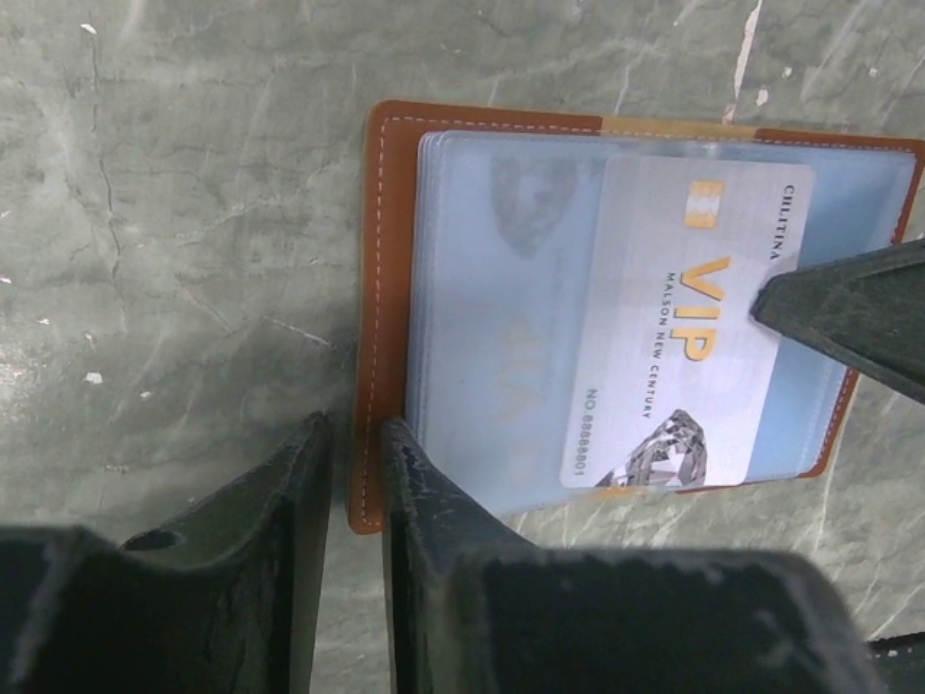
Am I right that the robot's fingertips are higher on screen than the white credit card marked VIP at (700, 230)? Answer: No.
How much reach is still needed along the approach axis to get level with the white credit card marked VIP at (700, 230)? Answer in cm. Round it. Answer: About 4 centimeters.
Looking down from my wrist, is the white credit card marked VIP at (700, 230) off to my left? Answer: No.
